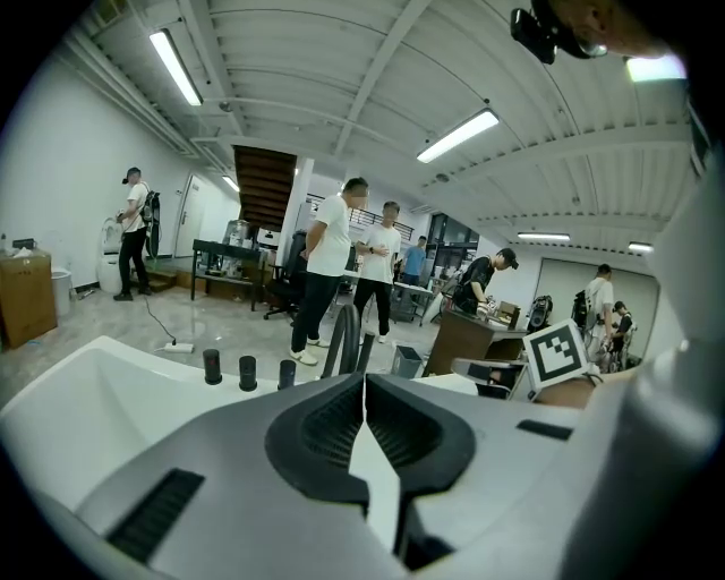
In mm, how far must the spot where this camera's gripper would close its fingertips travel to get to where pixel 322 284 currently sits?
1291

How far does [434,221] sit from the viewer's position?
7.172m

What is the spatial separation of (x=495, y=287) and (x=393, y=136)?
539.2cm

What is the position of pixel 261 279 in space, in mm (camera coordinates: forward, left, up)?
(2606, 1669, 162)

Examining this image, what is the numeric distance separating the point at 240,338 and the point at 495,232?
6172 mm

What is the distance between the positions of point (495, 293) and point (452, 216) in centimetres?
317.5

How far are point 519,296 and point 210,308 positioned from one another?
7.254m

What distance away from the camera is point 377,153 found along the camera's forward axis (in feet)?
8.253

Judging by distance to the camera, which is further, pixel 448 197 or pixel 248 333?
pixel 448 197

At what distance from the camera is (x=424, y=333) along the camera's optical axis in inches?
123.17

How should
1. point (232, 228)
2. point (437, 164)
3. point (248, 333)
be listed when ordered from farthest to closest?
point (232, 228), point (437, 164), point (248, 333)

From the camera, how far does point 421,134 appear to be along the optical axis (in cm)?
181.5

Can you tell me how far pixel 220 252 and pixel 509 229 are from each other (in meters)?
6.267

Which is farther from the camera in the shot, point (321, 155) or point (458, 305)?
point (321, 155)

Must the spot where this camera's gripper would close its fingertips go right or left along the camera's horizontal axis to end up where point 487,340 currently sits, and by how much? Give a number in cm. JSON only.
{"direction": "right", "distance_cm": 85.8}

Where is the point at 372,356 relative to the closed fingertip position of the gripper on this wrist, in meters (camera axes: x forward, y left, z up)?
(1.773, -0.112, -0.721)

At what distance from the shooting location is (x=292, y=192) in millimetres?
2827

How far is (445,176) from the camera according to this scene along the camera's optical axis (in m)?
2.134

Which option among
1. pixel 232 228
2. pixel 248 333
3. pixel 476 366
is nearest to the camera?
pixel 476 366

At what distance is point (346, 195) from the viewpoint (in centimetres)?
135.6

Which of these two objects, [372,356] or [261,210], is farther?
[261,210]

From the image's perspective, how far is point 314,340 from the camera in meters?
1.784

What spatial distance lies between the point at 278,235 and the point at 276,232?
0.060 metres

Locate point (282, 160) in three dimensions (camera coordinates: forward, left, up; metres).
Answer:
(2.804, 1.598, 2.611)

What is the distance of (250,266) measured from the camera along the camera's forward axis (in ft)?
8.931

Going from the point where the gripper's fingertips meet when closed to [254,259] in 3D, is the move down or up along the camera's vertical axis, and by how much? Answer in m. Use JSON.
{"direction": "up", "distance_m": 0.466}

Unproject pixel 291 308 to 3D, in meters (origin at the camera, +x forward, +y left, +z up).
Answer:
(2.525, 1.080, -0.306)
